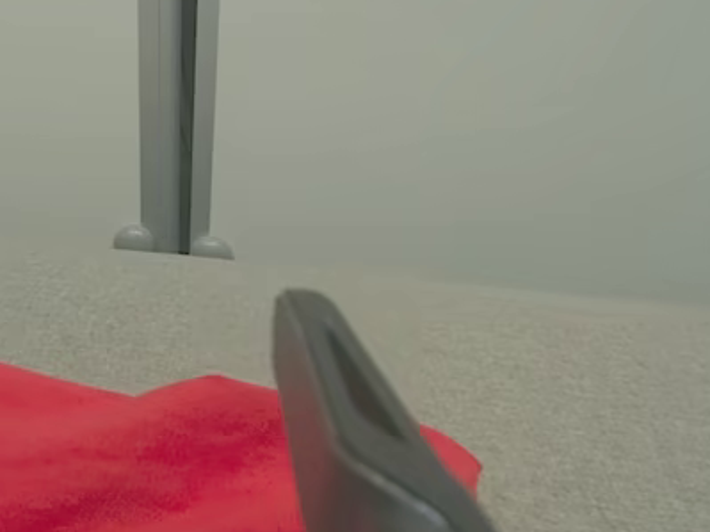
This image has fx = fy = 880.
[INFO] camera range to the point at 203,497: 246 millimeters
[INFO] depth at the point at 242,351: 376 millimeters
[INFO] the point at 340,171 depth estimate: 766 millimeters
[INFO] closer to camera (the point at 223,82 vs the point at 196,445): The point at 196,445
